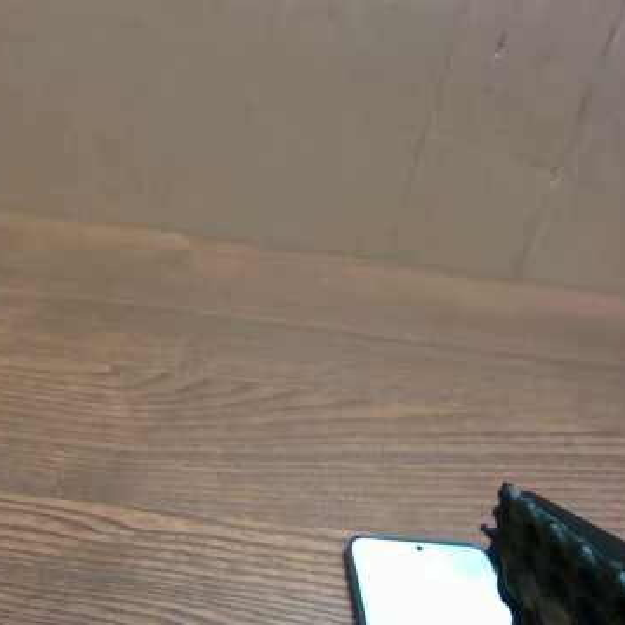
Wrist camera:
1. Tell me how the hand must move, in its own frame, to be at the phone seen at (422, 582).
right 9.4 cm / down 16.7 cm / forward 11.8 cm
